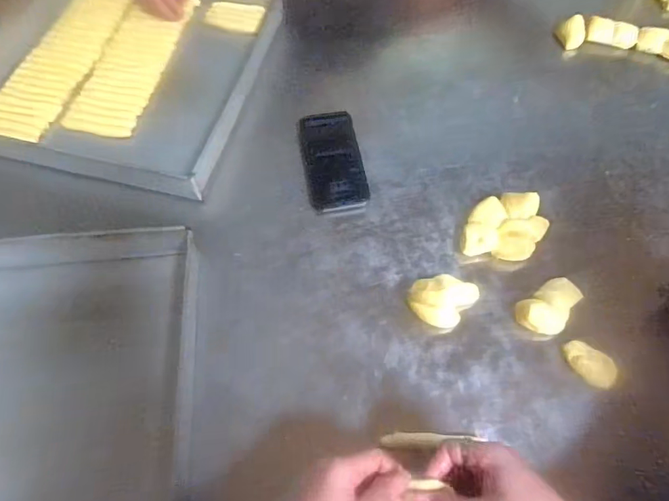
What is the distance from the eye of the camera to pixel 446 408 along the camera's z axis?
52.0cm

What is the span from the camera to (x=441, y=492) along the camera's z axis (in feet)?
1.252

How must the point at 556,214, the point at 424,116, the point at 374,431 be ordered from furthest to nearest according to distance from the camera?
the point at 424,116 > the point at 556,214 > the point at 374,431

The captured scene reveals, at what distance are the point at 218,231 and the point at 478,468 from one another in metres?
0.412

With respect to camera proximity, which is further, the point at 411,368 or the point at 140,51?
the point at 140,51

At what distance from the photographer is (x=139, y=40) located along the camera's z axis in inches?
30.57

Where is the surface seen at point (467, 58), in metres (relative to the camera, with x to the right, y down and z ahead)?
(0.245, -0.354, 0.841)

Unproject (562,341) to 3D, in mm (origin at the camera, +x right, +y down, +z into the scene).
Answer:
(272, 109, 545)

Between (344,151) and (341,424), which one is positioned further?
(344,151)

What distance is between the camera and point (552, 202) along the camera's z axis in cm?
63.0

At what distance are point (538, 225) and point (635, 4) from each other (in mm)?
570

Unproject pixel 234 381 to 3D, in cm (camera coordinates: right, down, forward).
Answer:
(-11.9, 15.5, 54.2)

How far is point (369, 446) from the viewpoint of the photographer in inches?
19.58

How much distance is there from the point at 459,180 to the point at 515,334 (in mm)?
231

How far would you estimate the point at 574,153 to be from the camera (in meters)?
0.677

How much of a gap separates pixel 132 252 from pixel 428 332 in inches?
15.50

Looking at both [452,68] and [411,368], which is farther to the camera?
[452,68]

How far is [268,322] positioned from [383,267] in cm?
16.5

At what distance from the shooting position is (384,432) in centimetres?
50.6

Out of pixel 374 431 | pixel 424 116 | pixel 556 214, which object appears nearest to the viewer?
pixel 374 431

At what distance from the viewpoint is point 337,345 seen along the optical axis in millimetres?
555

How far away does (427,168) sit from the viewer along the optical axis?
67.3 cm

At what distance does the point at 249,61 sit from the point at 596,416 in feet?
2.281
